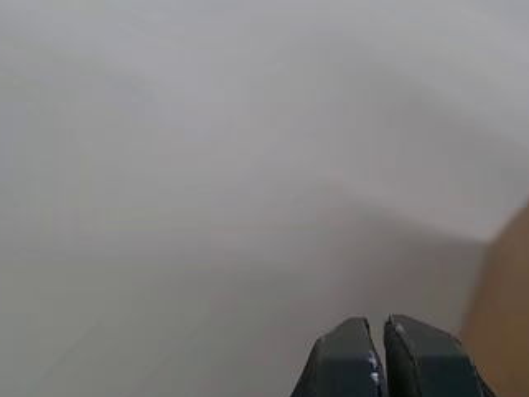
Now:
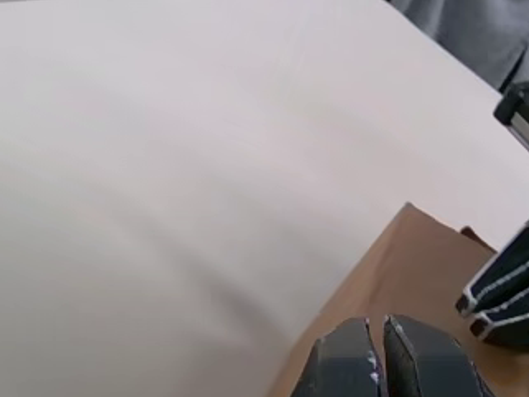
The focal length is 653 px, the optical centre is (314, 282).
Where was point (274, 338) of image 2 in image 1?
hidden
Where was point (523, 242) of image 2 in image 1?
moved
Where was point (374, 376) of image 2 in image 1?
on the gripper
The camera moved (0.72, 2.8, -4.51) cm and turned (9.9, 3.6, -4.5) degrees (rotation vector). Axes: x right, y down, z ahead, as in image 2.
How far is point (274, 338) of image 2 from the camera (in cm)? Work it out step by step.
In image 1: hidden, so can't triangulate
Depth by eye ≈ 20.0 cm
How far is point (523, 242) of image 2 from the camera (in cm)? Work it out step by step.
In image 1: it moved, so can't triangulate
Depth by eye ≈ 12.0 cm
